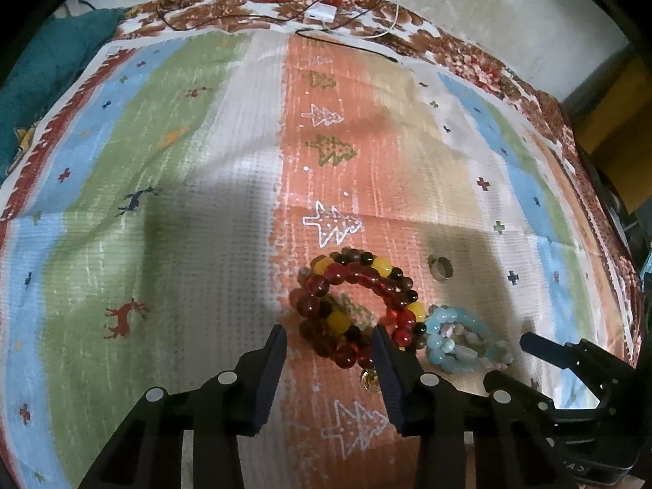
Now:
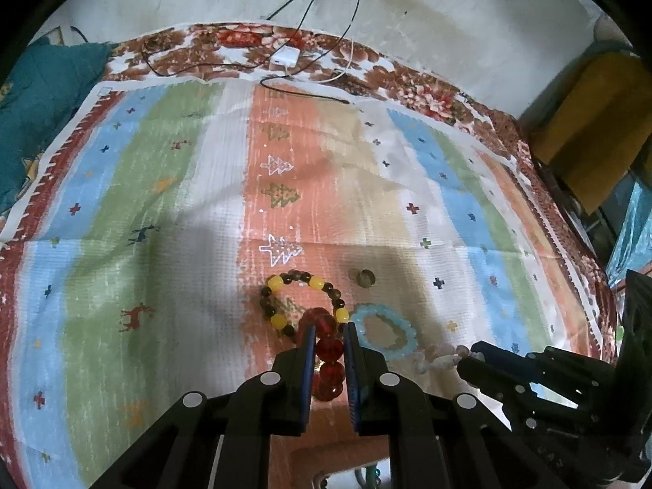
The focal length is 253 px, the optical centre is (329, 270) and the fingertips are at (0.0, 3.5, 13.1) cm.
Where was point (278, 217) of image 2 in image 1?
[328, 179]
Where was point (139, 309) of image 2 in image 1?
[129, 307]
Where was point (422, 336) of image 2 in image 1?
[501, 344]
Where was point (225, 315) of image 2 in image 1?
[252, 318]
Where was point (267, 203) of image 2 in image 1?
[314, 158]
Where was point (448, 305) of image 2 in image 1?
[522, 305]
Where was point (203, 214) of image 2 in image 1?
[224, 171]
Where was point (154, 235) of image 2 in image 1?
[152, 201]
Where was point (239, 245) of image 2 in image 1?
[274, 215]
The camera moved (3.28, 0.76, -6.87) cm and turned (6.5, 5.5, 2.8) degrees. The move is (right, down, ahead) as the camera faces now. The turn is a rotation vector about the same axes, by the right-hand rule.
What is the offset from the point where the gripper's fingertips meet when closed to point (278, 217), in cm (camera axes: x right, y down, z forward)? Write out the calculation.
In image 1: (328, 179)
Lens distortion: too large to triangulate
Estimated depth ~ 26.2 cm
Right of the camera ~ -5.4 cm
Down from the camera ~ -5.7 cm
From the fingertips = (right, down, depth) - fingertips = (-5.4, -5.7, 26.2) - (0.0, 3.5, 13.1) = (-5.4, -9.2, 13.1) cm
Is that point where the fingertips would close? no
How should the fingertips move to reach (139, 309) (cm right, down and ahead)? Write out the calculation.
In image 1: (129, 307)
Lens distortion: too large to triangulate
Estimated depth ~ 17.2 cm
Right of the camera ~ -16.5 cm
Down from the camera ~ 3.4 cm
From the fingertips = (right, down, depth) - fingertips = (-16.5, 3.4, 17.2) - (0.0, 3.5, 13.1) = (-16.5, -0.1, 4.1) cm
Is that point where the fingertips would close? no
